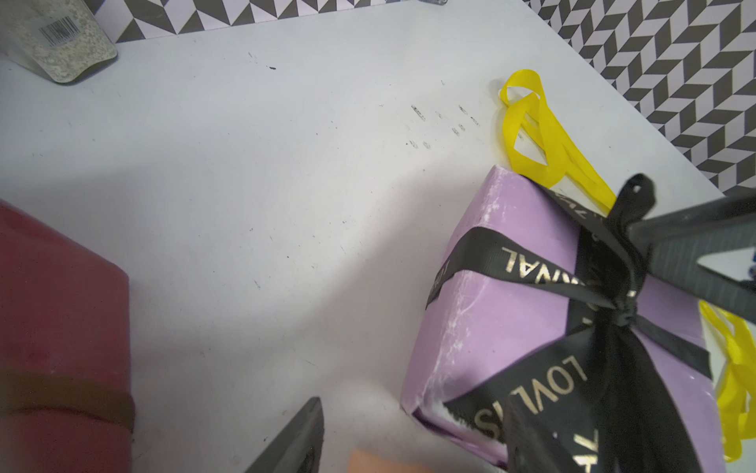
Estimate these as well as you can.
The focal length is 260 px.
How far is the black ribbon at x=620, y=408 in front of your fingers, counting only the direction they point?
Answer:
0.3 inches.
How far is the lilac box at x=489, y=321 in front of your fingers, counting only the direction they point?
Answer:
1.1 inches.
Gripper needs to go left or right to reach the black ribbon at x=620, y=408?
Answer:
Right.
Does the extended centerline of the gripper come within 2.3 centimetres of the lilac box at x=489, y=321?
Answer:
No.
